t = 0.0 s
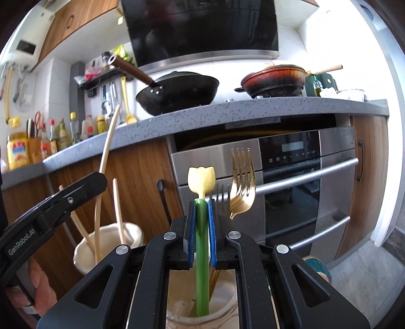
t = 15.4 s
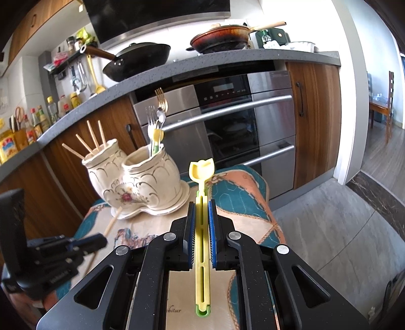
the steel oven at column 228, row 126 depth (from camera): 20.6 inches
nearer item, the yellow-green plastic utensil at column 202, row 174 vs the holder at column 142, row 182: The yellow-green plastic utensil
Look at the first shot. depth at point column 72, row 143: 23.9 inches
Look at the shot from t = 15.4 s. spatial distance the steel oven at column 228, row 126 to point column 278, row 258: 19.8 inches
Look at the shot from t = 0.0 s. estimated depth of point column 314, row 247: 15.9 inches
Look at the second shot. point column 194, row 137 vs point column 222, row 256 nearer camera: Point column 222, row 256
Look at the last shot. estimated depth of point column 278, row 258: 2.3 inches
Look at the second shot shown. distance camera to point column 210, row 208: 4.4 inches
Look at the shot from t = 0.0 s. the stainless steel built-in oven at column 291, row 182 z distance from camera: 12.1 inches
